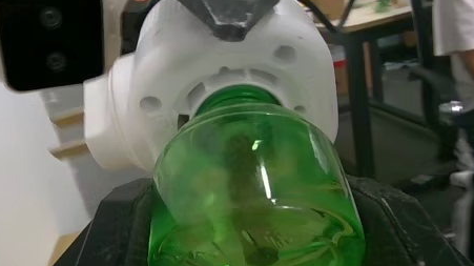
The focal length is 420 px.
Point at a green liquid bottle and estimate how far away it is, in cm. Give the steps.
Location: (256, 231)
Edges: (155, 194), (355, 207)
Apparent span = √((355 − 155)² + (207 − 194)²) = 200 px
Actual span ≈ 3.8 cm
Distance = focal length × actual span ÷ apparent span = 420 × 3.8 ÷ 200 = 8.0 cm
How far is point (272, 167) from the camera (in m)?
0.077
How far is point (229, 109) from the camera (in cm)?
8.9
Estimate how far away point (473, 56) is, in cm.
89.8
